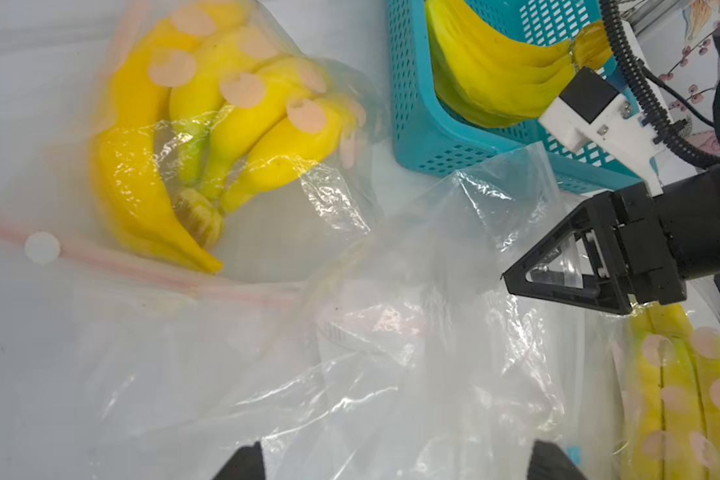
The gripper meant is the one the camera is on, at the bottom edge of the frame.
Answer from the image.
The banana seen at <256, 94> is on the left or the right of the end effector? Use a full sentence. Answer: With the gripper as reference, the banana seen at <256, 94> sits to the left.
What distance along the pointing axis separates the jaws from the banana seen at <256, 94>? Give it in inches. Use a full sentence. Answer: The approach-axis offset between the TCP and the banana seen at <256, 94> is 7.6in.
